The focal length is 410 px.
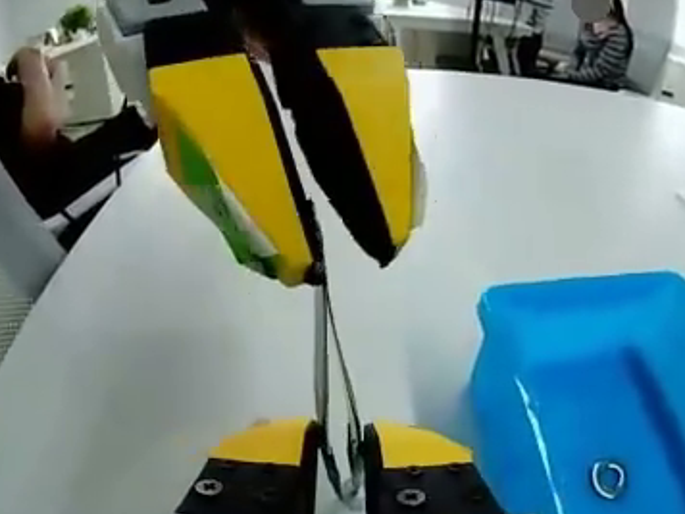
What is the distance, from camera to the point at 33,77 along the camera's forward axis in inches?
17.63

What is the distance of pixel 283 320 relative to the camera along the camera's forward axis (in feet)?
0.69

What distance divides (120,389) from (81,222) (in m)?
0.54

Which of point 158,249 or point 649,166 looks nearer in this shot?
point 158,249

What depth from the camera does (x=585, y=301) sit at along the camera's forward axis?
157 mm

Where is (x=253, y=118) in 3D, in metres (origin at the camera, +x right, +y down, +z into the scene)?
(-0.016, -0.025, 0.069)

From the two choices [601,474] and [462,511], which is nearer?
[462,511]

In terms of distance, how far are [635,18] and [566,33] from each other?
1.52m

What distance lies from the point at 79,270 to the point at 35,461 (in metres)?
0.14

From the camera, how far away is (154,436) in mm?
154

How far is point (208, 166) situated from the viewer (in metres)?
0.07

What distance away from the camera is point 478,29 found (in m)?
1.64

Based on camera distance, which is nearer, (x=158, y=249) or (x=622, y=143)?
(x=158, y=249)

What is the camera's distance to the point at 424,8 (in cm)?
238.3

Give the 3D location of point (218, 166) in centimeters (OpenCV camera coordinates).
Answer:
(-2.1, -1.5, 6.5)

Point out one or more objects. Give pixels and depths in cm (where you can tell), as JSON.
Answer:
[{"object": "container", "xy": [670, 345], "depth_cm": 15.5}, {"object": "tweezers", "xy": [329, 385]}]

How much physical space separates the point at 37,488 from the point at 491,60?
2471mm

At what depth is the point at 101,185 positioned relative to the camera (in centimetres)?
63.0
